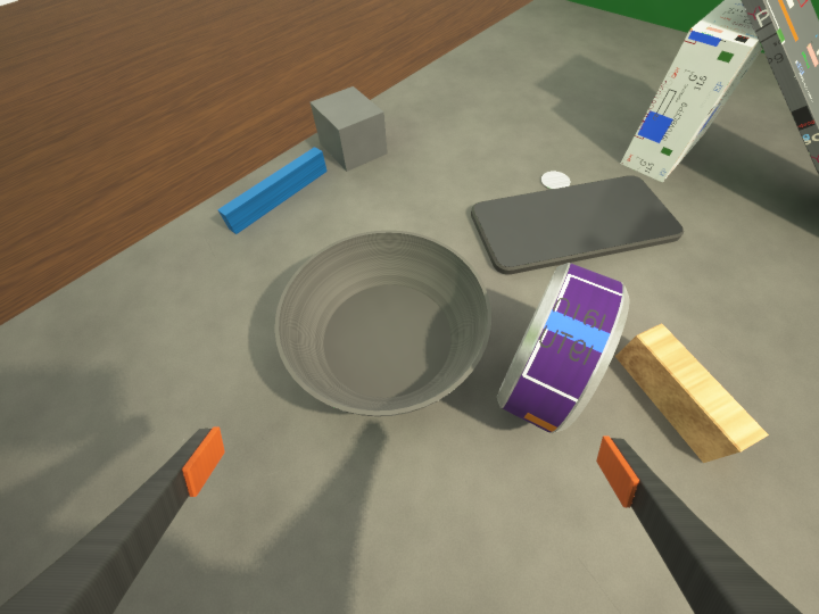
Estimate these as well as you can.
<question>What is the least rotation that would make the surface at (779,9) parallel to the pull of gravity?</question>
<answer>approx. 53 degrees</answer>
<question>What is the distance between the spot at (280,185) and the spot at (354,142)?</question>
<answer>approx. 7.5 centimetres</answer>
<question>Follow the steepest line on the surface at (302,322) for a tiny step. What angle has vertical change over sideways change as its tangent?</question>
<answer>approx. 59 degrees</answer>
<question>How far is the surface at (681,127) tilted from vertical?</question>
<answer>approx. 0 degrees</answer>
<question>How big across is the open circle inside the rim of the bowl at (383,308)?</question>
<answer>approx. 11.9 centimetres</answer>
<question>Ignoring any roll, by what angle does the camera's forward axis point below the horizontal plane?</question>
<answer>approx. 57 degrees</answer>
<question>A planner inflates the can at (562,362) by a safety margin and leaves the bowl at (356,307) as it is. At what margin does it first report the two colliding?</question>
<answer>approx. 1.5 centimetres</answer>
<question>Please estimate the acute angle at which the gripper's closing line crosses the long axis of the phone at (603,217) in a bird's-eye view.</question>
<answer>approx. 14 degrees</answer>
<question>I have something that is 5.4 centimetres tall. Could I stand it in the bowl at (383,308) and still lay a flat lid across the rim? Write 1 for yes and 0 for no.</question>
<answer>0</answer>
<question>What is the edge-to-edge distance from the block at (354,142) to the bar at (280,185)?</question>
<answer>approx. 1.4 centimetres</answer>
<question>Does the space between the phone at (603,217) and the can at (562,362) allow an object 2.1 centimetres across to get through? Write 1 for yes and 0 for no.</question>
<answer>1</answer>
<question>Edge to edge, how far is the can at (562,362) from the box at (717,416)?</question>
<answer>approx. 2.1 centimetres</answer>
